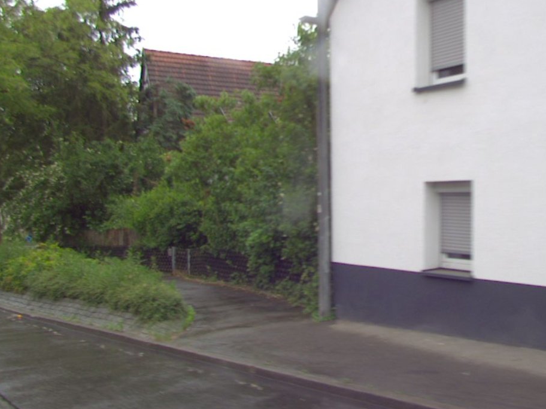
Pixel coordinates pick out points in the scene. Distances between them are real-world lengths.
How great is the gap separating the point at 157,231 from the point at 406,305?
1249cm

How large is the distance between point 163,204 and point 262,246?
716 centimetres

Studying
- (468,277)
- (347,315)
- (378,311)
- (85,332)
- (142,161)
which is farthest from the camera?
(142,161)

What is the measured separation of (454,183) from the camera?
6875mm

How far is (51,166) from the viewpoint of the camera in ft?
85.7

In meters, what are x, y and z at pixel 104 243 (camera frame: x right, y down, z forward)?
(-5.94, 1.39, 22.91)

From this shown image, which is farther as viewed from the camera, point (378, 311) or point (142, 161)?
point (142, 161)

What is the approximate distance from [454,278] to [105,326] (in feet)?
19.3

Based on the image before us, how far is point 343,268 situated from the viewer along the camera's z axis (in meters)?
8.40

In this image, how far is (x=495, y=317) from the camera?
6.15 metres

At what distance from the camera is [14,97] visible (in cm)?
2633

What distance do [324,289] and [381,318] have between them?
3.48 ft

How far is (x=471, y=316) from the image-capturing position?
6476 mm

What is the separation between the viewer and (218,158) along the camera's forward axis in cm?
1423

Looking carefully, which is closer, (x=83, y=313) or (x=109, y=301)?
(x=109, y=301)

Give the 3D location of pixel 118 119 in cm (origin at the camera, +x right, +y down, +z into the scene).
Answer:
(-680, -372, 2893)

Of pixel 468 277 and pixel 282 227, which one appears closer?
pixel 468 277

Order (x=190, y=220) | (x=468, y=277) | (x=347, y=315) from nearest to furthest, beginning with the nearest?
(x=468, y=277), (x=347, y=315), (x=190, y=220)

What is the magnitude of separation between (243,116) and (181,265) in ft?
16.3

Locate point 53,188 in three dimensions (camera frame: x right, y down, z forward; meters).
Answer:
(-7.87, -0.53, 23.76)

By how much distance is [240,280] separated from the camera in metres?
13.5

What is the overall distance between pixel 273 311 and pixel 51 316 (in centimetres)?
486

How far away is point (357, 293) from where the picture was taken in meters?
8.10
